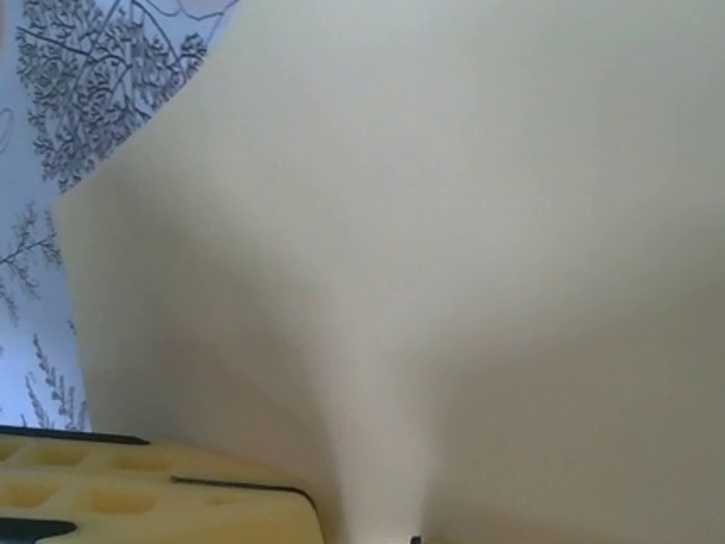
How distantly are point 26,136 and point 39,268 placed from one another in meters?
0.03

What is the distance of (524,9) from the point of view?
0.07 meters

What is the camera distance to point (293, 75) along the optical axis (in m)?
0.10

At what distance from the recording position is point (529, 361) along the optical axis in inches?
2.98

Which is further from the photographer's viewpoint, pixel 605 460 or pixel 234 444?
pixel 234 444

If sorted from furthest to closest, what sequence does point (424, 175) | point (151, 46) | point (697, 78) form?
point (151, 46) → point (424, 175) → point (697, 78)

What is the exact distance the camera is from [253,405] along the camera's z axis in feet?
0.39

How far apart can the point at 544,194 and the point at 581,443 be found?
0.092 ft

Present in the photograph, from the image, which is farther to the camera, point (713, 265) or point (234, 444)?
point (234, 444)

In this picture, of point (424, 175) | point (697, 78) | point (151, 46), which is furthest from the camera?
point (151, 46)

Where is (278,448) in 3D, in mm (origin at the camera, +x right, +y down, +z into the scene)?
(-15, 31, 115)

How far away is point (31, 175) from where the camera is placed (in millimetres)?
176

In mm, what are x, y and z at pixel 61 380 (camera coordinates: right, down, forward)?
(-82, 30, 185)

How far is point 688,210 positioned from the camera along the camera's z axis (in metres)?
0.06

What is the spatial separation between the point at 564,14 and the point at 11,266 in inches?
7.12

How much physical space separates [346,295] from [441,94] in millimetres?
32

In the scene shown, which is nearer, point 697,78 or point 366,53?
point 697,78

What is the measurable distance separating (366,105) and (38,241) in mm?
126

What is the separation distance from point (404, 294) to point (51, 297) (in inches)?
4.98

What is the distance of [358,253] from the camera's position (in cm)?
9.4

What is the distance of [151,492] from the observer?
94 mm

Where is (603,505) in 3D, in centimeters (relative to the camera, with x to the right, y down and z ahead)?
(2.7, 2.6, 7.1)

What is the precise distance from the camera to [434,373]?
86mm
